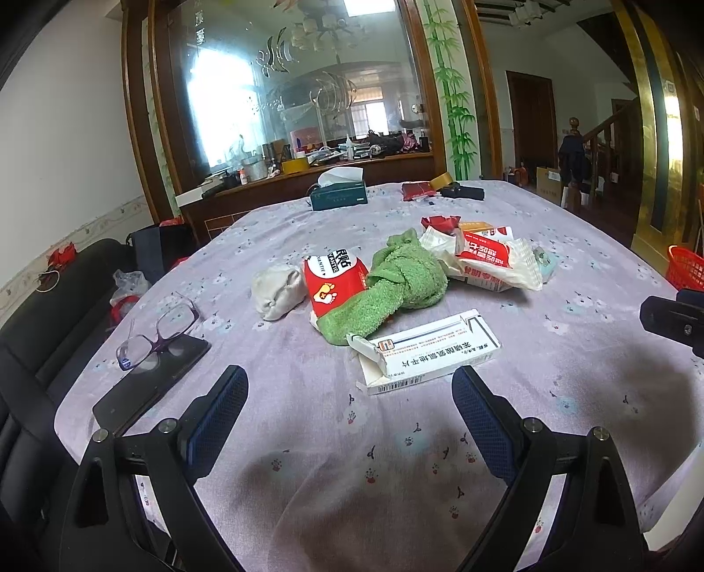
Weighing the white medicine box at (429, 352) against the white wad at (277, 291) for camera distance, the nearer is the white medicine box.
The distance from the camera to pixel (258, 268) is 43cm.
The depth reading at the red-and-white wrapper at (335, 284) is 27cm.
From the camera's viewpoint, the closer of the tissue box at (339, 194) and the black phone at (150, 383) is the black phone.
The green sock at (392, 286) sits 23cm from the camera.
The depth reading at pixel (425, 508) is 10cm.
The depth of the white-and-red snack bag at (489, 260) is 24cm.
